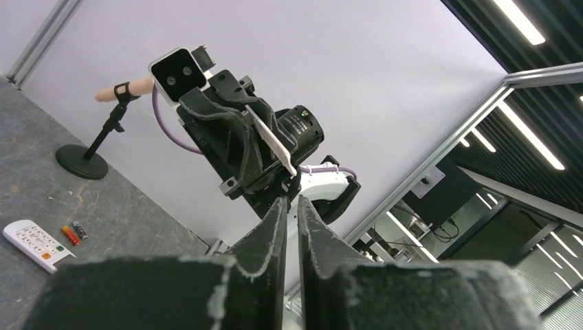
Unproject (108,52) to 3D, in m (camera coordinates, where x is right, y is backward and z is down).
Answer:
(-0.527, -0.823, -0.316)

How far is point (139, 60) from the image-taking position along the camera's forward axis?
0.83 m

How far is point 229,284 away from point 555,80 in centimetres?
90.1

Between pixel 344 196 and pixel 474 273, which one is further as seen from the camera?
pixel 344 196

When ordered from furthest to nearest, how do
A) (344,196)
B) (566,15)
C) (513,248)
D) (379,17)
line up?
(513,248) > (566,15) > (379,17) > (344,196)

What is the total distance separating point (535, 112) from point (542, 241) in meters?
2.18

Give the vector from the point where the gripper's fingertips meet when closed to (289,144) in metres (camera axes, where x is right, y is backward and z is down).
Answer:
(-0.004, -0.105, -0.037)

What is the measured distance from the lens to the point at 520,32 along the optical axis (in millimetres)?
2381

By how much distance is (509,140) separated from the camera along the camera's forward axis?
13.088ft

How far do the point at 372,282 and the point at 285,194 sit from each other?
1.195 ft

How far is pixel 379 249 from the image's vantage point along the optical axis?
102.8cm

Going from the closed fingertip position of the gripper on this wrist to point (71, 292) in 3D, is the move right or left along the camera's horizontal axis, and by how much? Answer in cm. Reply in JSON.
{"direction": "left", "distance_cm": 2.2}

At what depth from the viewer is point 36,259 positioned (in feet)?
1.52

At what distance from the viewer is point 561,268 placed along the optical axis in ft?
12.46

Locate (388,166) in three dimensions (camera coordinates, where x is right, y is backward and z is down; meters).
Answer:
(0.274, -0.875, 0.002)

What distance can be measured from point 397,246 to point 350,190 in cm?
56.4

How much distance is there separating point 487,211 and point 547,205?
84.6 cm

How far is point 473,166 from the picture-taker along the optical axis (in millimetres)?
5353

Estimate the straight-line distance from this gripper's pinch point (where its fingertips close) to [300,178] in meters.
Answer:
0.27

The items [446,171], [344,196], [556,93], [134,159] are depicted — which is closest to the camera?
[344,196]

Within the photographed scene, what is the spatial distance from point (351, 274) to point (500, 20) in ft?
10.47

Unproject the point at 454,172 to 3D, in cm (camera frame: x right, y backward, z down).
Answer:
(52.5, -97.9, 2.6)

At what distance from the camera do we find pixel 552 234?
412.5cm

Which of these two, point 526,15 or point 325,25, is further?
point 526,15

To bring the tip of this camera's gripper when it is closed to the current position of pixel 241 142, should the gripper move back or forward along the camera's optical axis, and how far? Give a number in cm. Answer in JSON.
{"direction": "forward", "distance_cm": 8.4}

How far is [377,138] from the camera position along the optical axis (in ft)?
2.82

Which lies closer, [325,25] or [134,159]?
[325,25]
